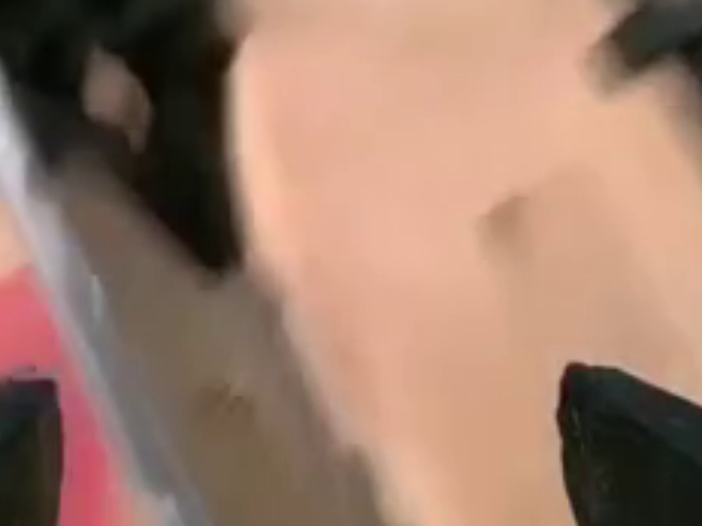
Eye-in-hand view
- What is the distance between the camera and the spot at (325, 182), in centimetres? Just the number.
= 49.7
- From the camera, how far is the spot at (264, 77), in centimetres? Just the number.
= 55.5
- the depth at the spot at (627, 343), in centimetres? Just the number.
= 39.6
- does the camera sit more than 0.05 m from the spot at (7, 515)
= Yep.
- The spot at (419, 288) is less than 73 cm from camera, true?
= Yep.
